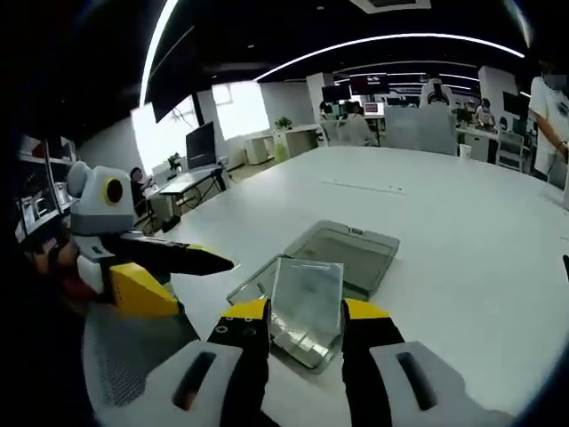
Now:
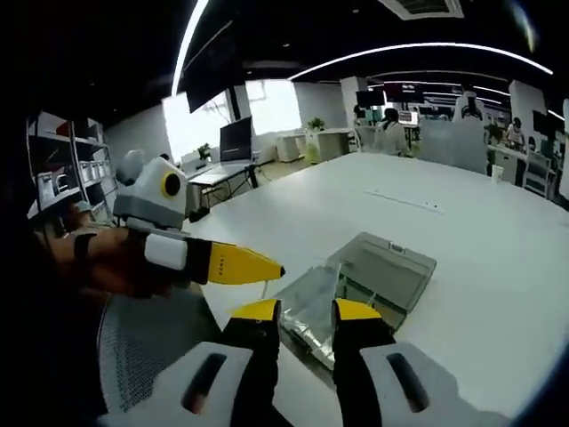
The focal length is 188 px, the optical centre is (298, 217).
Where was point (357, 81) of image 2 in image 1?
[324, 77]
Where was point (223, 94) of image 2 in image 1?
[188, 101]
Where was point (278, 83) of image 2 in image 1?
[244, 85]
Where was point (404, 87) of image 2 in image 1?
[369, 79]
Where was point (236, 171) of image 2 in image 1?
[202, 176]
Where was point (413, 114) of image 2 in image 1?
[380, 105]
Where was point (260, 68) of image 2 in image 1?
[226, 72]
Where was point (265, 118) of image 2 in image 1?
[233, 122]
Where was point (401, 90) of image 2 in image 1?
[366, 82]
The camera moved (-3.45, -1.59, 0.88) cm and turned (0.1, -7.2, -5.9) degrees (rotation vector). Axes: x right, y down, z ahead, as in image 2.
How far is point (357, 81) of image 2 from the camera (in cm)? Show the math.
Match in image 1: (324, 77)
Lens distortion: too large to triangulate
Estimated depth ≈ 465.9 cm
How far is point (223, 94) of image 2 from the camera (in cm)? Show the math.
Match in image 1: (188, 101)
Lens distortion: too large to triangulate
Estimated depth ≈ 361.2 cm
